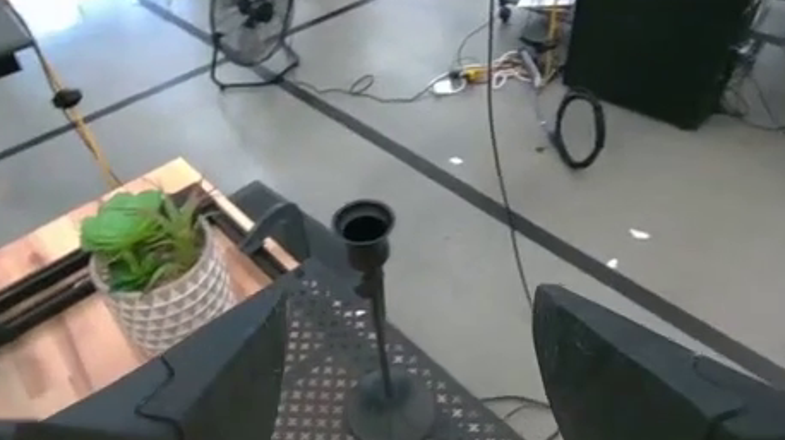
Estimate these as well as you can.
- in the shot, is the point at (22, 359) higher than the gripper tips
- no
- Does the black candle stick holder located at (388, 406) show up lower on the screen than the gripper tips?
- yes
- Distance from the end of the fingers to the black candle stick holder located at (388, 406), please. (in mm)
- 330 mm
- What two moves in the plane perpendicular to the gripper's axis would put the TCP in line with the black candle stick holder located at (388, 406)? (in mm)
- 8 mm right and 224 mm down
